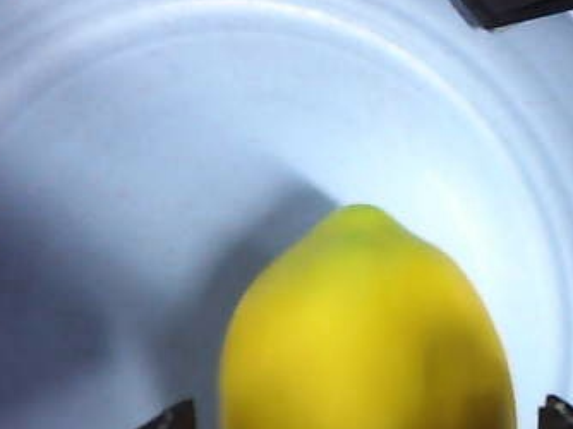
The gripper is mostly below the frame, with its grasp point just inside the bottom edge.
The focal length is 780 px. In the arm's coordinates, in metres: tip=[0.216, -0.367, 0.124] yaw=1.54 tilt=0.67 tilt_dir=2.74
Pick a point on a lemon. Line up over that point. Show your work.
Lemon: pixel (366, 410)
Spot straight below the gripper: (368, 424)
Offset right in the picture ≈ -0.001 m
Offset up in the picture ≈ 0.002 m
Picture right, in the arm's axes = (cos(yaw), sin(yaw)) = (cos(1.54), sin(1.54)) = (0.031, 1.000)
Picture up, in the arm's axes = (-sin(yaw), cos(yaw)) = (-1.000, 0.031)
Move = offset right × picture right + offset up × picture up = -0.001 × (0.031, 1.000) + 0.002 × (-1.000, 0.031) = (-0.002, -0.001) m
Target = tip + move = (0.216, -0.367) + (-0.002, -0.001) = (0.214, -0.368) m
Length of the move = √((-0.002)² + (-0.001)²) = 0.002 m
Lined up to begin with (within 0.02 m)? 0.002 < 0.02, so yes
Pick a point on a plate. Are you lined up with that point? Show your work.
Plate: pixel (16, 198)
Spot straight below the gripper: (368, 424)
Offset right in the picture ≈ -0.070 m
Offset up in the picture ≈ 0.057 m
Picture right, in the arm's axes = (cos(yaw), sin(yaw)) = (cos(1.54), sin(1.54)) = (0.031, 1.000)
Picture up, in the arm's axes = (-sin(yaw), cos(yaw)) = (-1.000, 0.031)
Move = offset right × picture right + offset up × picture up = -0.070 × (0.031, 1.000) + 0.057 × (-1.000, 0.031) = (-0.059, -0.068) m
Target = tip + move = (0.216, -0.367) + (-0.059, -0.068) = (0.157, -0.435) m
Length of the move = √((-0.059)² + (-0.068)²) = 0.090 m
Lined up (within 0.02 m)? 0.090 ≥ 0.02, so no
